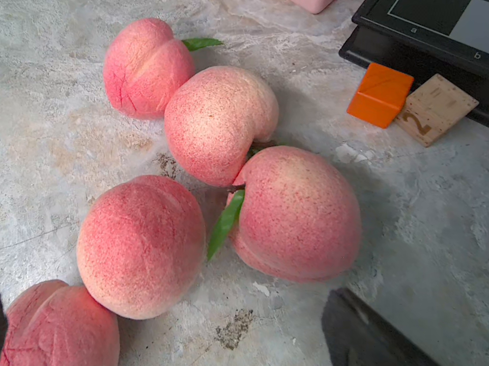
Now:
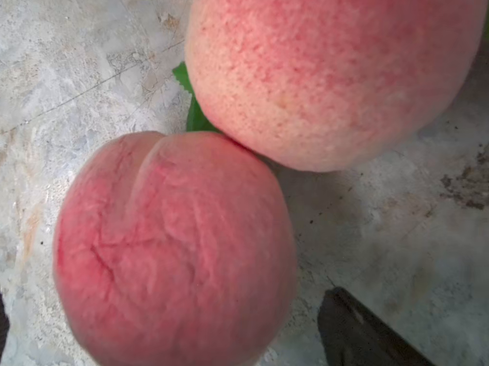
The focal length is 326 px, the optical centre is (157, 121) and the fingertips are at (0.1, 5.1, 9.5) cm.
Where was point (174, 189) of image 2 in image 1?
[48, 323]
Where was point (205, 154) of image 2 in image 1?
[70, 305]
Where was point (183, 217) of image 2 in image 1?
[48, 339]
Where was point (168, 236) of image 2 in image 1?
[39, 347]
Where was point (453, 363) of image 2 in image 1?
out of view
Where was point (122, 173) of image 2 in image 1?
[28, 311]
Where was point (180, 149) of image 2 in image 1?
[60, 300]
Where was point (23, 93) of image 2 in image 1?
out of view
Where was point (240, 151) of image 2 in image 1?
[92, 304]
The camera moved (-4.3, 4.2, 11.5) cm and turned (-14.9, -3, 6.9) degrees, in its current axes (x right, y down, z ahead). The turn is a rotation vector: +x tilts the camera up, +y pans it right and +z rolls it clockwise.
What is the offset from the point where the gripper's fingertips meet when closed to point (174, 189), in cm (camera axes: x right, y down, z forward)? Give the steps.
In image 1: (48, 323)
Lens distortion: small, but non-square pixels can throw off triangulation
Depth by eye ≈ 7.9 cm
Right of the camera ≈ 0.4 cm
Down from the camera ≈ 1.5 cm
Offset = (right, down, depth) - fingertips = (0.4, 1.5, 7.9) - (0.1, 5.1, 9.5) = (0.3, -3.6, -1.6) cm
Between the fingers? no
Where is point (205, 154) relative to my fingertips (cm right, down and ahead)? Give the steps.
In image 1: (70, 305)
Lens distortion: small
Corrected for the turn = (70, 305) rotated by (14.9, 3, -6.9) degrees = (111, 211)
Disparity in x = 111 - 205 = -94 px
Pixels from centre = 111 - 157 = -46 px
Depth = (focal length × move right - pixels from centre × move ahead) / disparity = (326 × (-4.3) - (-46) × 11.5) / (-94) = (-1401.8 - (-529)) / (-94) = -872.8 / (-94) = 9.3 cm
Right of the camera = (x - centre x) × depth / focal length = (205 - 157) × 9.3 / 326 = 1.4 cm
Down from the camera = (y - centre y) × depth / focal length = (154 - 121) × 9.3 / 326 = 0.9 cm
Offset = (right, down, depth) - fingertips = (1.4, 0.9, 9.3) - (0.1, 5.1, 9.5) = (1.3, -4.2, -0.2) cm
Between the fingers? no
